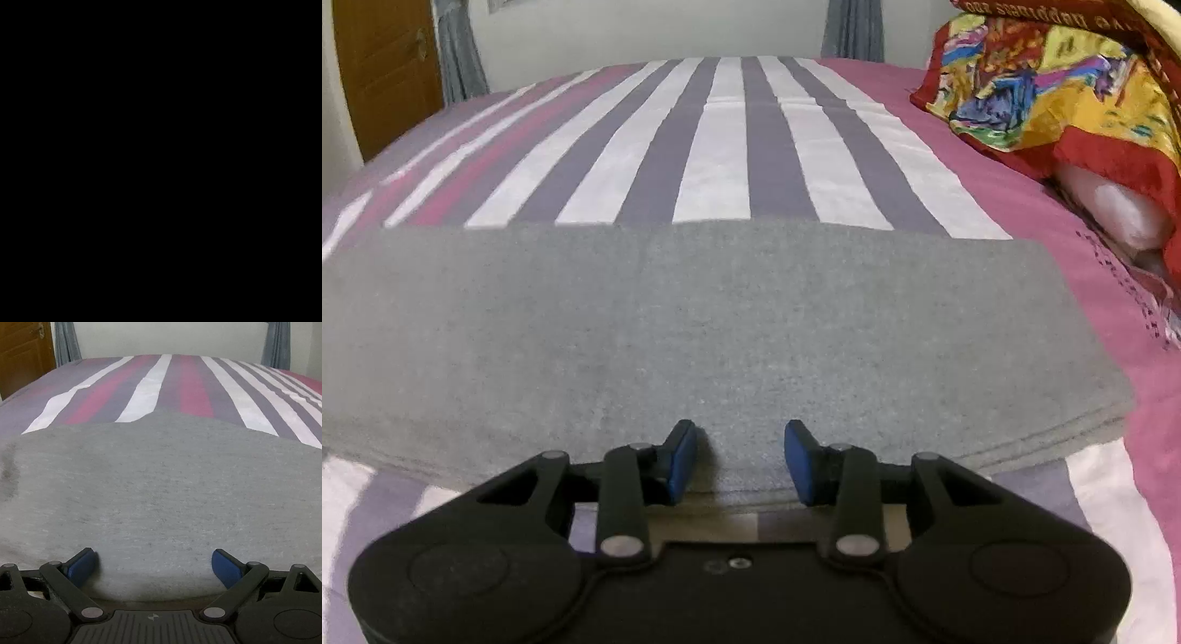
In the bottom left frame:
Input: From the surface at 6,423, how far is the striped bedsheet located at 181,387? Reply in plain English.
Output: Straight-line distance, the surface at 6,423 to the striped bedsheet located at 181,387: 41.0 cm.
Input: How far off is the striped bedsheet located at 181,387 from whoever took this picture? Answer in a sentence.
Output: From where the picture was taken, the striped bedsheet located at 181,387 is about 44.6 cm away.
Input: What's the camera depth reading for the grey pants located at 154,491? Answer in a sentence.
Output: The distance from the camera to the grey pants located at 154,491 comes out to 18.3 cm.
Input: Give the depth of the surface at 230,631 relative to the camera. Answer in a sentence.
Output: The camera sees the surface at 230,631 at a depth of 4.7 cm.
